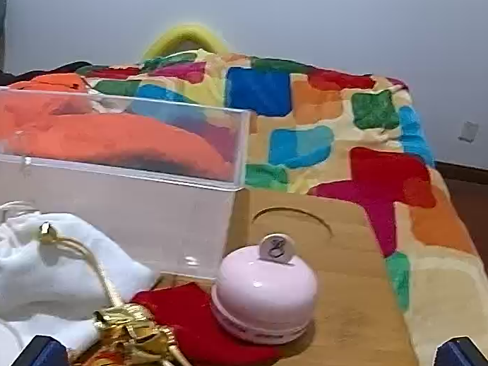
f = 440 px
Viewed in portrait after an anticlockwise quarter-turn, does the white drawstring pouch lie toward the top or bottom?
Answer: Bottom
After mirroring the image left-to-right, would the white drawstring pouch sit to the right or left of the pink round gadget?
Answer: Right
